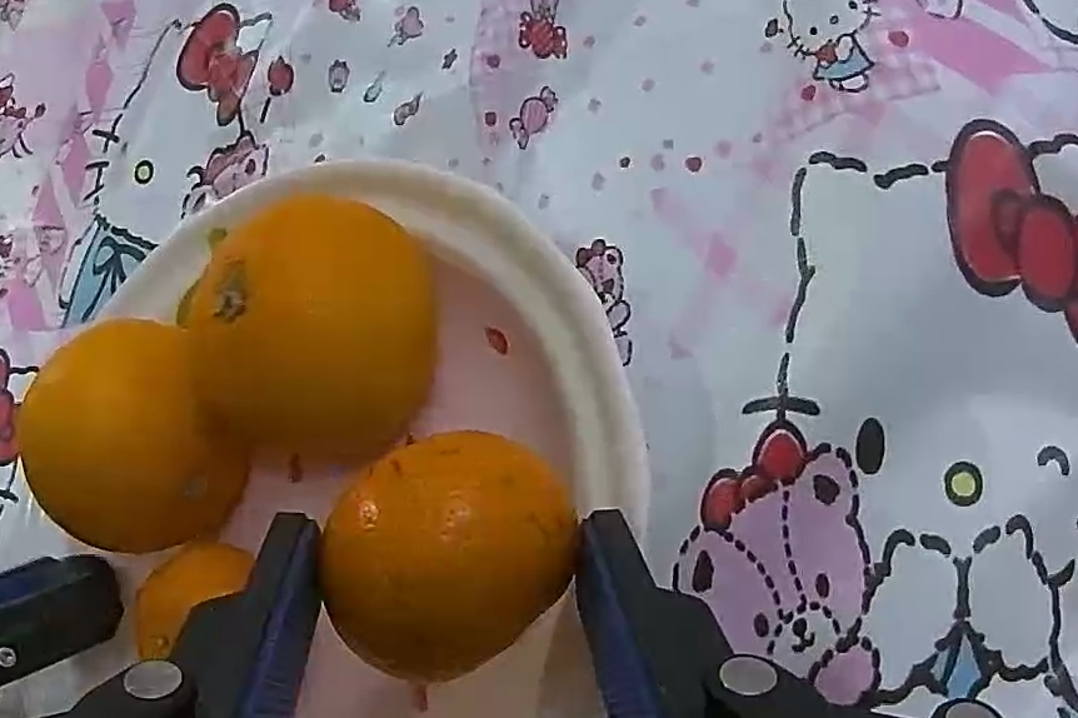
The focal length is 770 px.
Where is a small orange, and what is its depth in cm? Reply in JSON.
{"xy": [448, 552], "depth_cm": 10.0}
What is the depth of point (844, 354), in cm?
12.6
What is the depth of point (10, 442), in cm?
25.2
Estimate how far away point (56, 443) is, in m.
0.177
